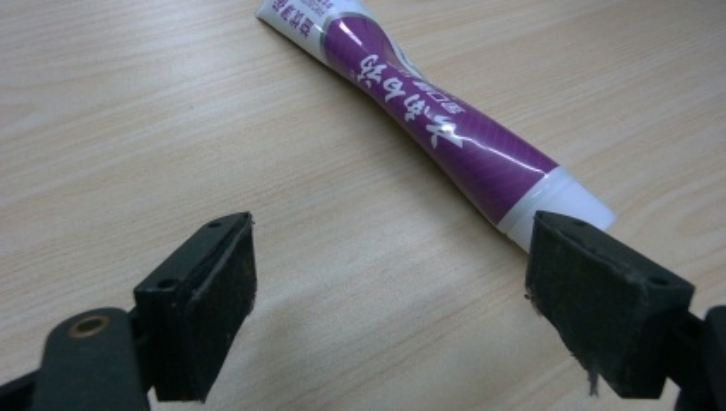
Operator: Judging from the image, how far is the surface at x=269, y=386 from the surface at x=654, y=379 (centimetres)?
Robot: ~9.5 centimetres
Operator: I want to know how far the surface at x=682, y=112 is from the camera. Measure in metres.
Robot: ~0.177 metres
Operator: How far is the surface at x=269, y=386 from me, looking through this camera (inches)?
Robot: ~4.4 inches
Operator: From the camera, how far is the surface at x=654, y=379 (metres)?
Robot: ~0.064 metres
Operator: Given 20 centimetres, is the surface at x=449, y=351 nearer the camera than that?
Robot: Yes
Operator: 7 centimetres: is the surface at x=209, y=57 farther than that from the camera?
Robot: Yes
